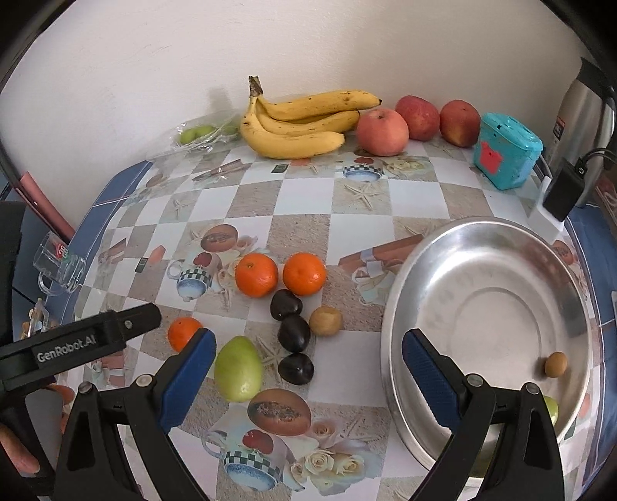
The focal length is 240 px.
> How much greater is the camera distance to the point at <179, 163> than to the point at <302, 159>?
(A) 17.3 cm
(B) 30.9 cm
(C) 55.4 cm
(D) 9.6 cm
D
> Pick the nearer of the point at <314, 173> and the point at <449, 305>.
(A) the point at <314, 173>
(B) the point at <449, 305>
B
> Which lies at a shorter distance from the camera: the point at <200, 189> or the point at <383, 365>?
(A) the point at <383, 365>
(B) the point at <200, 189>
A
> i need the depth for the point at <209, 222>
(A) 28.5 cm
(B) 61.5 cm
A
